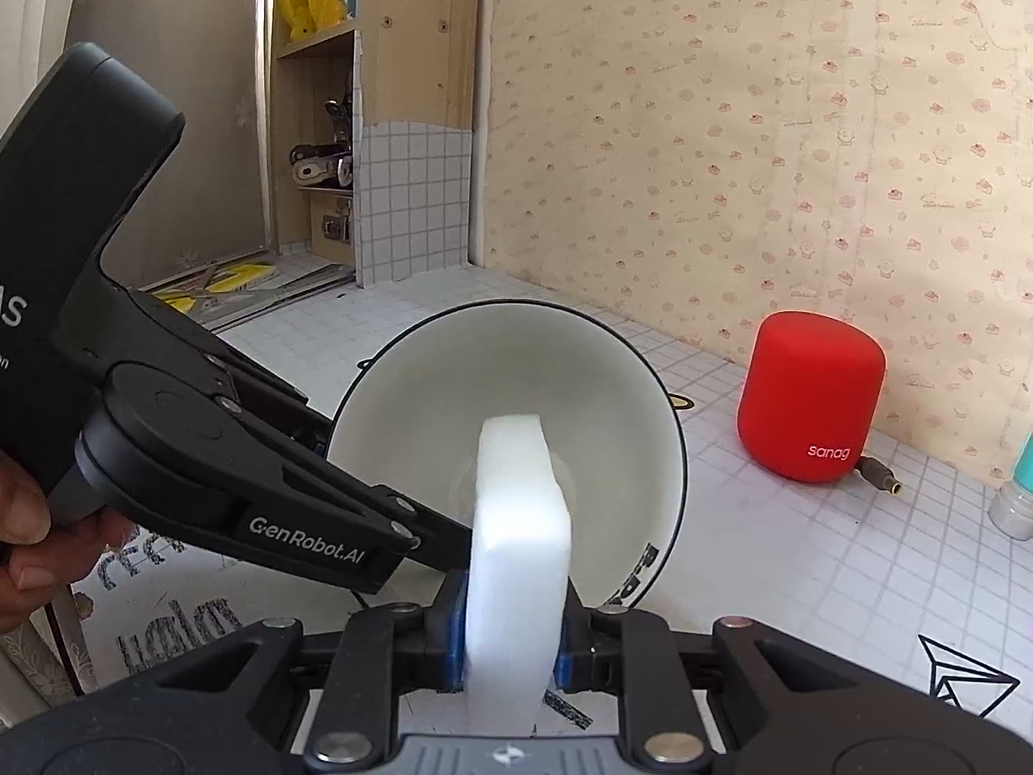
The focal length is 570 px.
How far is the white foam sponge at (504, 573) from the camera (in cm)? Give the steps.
Physical span ≈ 1.7 cm
Edges: (469, 571), (568, 578)
Span in the image = √((568 − 469)² + (578 − 571)²) = 99 px
Depth = focal length × physical span / span in the image = 570 × 1.7 / 99 = 9.8 cm
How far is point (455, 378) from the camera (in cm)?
17.0
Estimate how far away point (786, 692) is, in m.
0.06
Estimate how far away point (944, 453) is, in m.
0.31
